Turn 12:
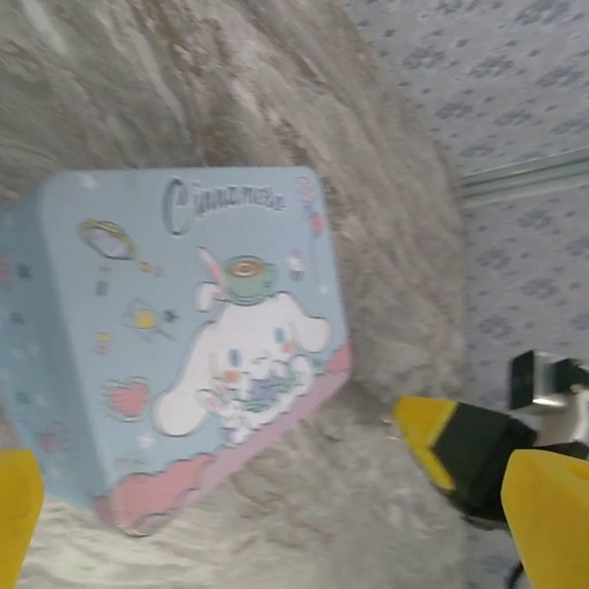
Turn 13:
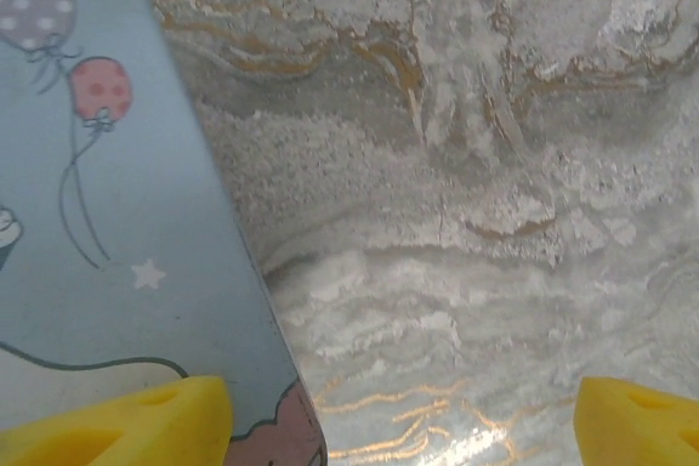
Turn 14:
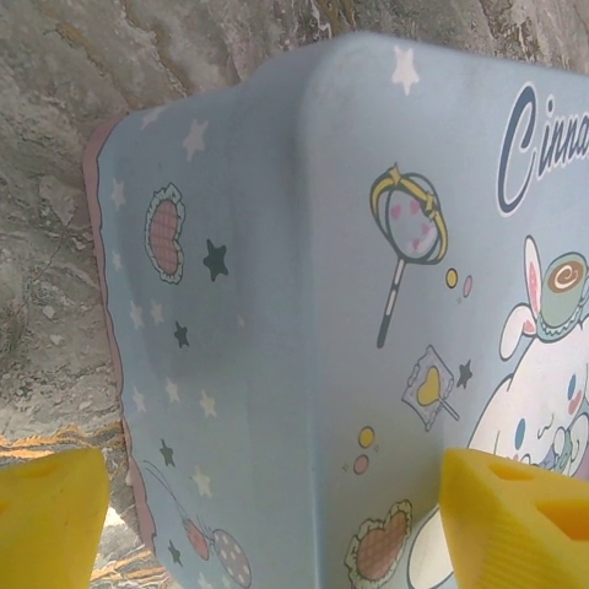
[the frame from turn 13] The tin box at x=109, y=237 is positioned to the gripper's left.
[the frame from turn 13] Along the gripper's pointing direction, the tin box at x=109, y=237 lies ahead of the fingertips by 11mm.
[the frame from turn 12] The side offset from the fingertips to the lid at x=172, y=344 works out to 37mm to the left.
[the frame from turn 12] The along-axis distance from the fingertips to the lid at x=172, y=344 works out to 89mm.
